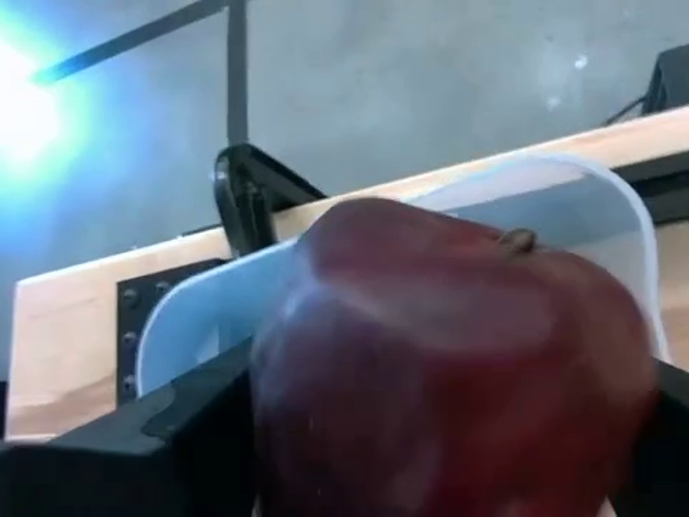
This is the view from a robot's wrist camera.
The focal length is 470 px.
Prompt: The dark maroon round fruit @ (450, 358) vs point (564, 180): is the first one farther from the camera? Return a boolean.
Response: False

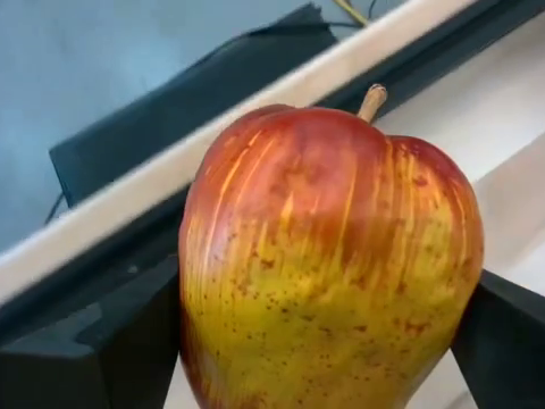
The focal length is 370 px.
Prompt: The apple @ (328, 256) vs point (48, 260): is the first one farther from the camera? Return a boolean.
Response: False

